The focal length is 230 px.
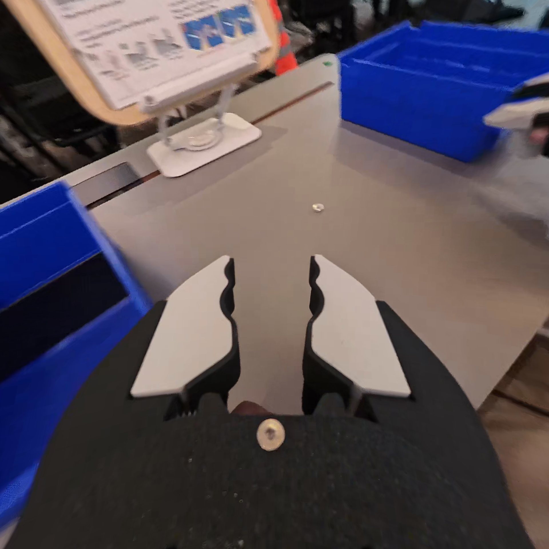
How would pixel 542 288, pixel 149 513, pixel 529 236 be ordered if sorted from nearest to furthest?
pixel 149 513, pixel 542 288, pixel 529 236

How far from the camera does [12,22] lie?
1003 millimetres

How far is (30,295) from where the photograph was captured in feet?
0.72

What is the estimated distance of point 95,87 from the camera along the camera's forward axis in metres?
0.31

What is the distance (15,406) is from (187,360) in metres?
0.33

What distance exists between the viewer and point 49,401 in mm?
244

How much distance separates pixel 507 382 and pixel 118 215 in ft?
1.94

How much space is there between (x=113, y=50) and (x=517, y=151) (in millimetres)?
527

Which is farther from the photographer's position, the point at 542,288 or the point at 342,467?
the point at 542,288

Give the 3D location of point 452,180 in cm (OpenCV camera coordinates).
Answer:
(27.1, -14.3, 35.1)

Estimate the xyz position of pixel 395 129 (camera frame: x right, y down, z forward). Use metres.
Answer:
(0.219, -0.263, 0.416)

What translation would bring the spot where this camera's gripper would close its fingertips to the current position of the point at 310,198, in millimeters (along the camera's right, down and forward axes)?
(59, -113, 227)

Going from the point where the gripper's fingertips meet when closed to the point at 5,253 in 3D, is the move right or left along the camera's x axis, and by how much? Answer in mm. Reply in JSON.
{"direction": "left", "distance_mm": 345}

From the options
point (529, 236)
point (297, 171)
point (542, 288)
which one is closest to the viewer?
point (542, 288)

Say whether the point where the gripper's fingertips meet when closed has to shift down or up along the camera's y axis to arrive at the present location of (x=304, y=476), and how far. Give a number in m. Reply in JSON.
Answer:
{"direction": "down", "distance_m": 0.047}

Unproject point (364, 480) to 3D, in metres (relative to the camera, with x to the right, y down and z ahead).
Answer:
(0.017, 0.038, 0.043)

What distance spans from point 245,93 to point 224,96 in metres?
0.21

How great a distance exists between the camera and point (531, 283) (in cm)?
25.2

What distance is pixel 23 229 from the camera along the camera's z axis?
29.5 cm

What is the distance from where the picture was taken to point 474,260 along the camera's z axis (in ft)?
0.90

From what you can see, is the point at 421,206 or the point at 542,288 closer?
the point at 542,288

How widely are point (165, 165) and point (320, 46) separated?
3.09 m

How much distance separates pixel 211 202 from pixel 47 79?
156.2 cm

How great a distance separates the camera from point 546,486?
0.615ft

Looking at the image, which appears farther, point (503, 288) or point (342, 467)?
point (503, 288)

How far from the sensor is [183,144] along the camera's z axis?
19.83 inches

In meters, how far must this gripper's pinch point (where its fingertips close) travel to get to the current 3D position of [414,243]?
0.24
